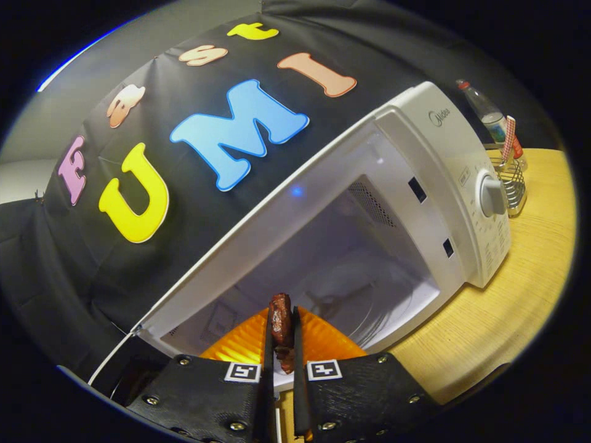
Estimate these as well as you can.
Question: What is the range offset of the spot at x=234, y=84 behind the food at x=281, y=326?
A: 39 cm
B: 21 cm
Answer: A

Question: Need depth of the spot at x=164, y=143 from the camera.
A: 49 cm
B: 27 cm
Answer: A

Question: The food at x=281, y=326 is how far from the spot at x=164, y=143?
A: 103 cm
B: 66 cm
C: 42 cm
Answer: B

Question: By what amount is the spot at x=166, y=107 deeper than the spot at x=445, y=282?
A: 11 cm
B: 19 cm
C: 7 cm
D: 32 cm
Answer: D

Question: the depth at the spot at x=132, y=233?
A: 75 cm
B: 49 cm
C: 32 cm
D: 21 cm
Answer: B

